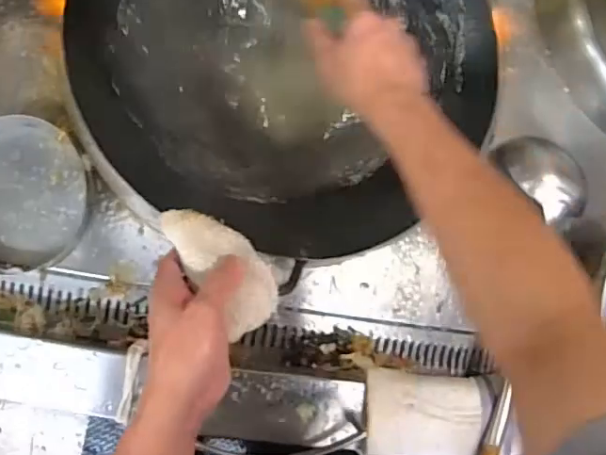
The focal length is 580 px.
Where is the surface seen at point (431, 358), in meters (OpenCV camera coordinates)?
(0.170, 0.170, 0.736)

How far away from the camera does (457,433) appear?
0.64 meters

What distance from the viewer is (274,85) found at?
61.9cm

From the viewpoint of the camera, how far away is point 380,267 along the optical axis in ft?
2.43

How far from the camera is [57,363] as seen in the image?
1.864 ft

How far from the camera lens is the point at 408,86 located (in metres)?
0.45

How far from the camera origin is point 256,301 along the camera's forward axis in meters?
0.46

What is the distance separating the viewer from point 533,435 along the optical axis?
11.32 inches

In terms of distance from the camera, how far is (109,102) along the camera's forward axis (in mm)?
506

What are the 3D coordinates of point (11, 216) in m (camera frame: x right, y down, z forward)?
(-0.340, -0.015, 0.619)

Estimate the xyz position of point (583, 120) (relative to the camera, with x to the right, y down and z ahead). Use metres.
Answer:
(0.448, -0.171, 0.836)

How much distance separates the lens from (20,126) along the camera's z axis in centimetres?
62.7
